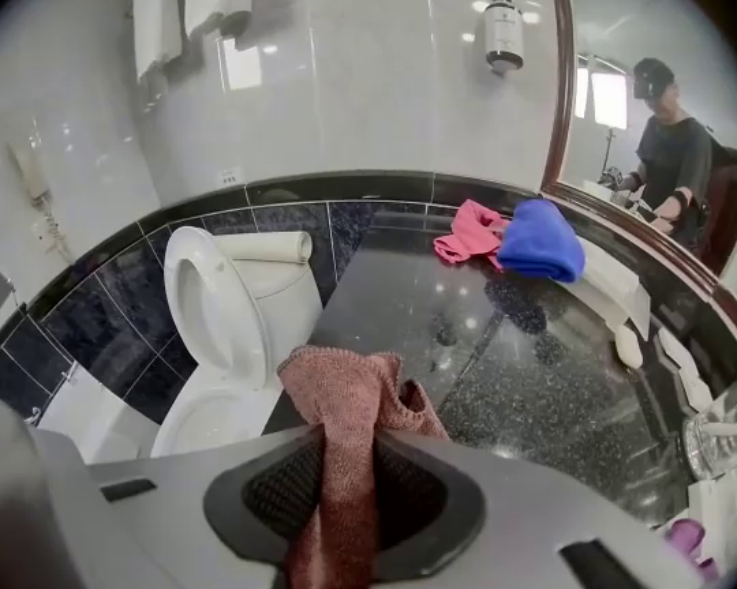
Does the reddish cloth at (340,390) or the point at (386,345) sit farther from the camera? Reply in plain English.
The point at (386,345), by depth.
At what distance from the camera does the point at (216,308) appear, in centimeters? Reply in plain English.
I'd say 45.3 centimetres.
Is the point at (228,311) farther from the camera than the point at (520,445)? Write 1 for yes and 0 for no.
1
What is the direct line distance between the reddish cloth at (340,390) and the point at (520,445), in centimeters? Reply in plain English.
About 12.7 centimetres, straight-line.
